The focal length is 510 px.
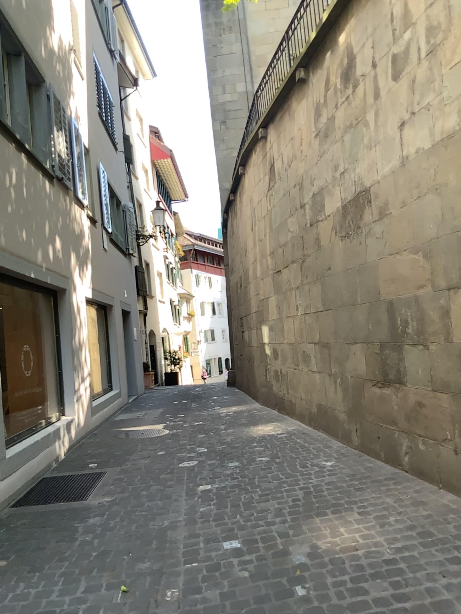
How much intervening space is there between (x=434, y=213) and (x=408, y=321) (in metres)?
0.85

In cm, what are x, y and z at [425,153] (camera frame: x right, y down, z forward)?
(134, -105, 354)

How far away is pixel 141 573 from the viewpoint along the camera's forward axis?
2826 mm

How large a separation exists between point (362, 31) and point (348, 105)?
61 centimetres

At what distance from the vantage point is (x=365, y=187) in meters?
4.46

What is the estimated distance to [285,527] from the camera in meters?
3.19

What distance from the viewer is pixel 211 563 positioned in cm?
286

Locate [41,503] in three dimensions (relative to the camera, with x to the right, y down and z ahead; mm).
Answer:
(-1545, 1610, 4148)

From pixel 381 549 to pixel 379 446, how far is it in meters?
1.68

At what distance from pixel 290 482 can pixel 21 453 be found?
2.47m

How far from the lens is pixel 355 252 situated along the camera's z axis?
4.75m

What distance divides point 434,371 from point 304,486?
1301 millimetres

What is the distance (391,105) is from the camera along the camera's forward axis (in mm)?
3936

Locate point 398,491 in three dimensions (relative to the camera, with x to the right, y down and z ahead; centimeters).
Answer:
(116, 129, 354)

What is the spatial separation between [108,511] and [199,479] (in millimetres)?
865

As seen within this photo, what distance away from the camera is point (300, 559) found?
9.09ft

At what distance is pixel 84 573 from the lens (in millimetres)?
2879

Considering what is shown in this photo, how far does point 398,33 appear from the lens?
381 cm
